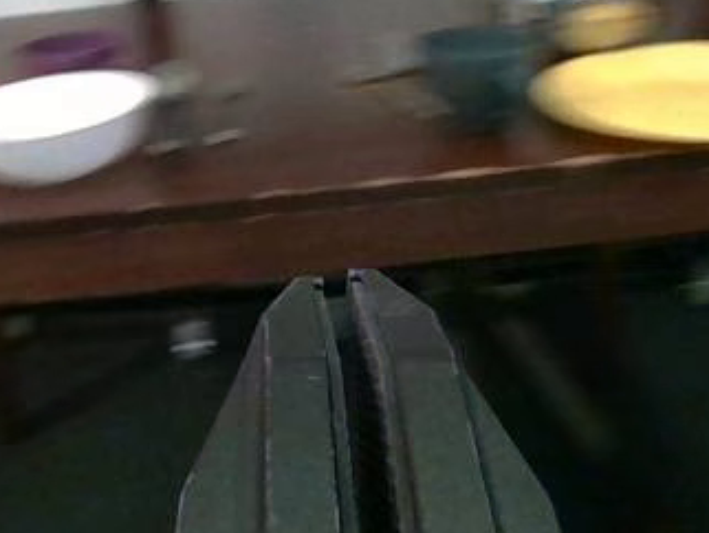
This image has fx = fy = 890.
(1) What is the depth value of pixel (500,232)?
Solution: about 22.7 inches
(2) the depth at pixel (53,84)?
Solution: about 25.7 inches
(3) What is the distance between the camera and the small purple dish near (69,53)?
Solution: about 28.1 inches
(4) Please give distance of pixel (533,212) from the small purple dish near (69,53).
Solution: about 15.9 inches
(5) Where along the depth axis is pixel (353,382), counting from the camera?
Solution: about 3.2 inches
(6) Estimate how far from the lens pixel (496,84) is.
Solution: about 24.1 inches
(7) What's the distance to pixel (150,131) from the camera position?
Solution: about 25.9 inches
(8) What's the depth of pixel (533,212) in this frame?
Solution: about 22.6 inches
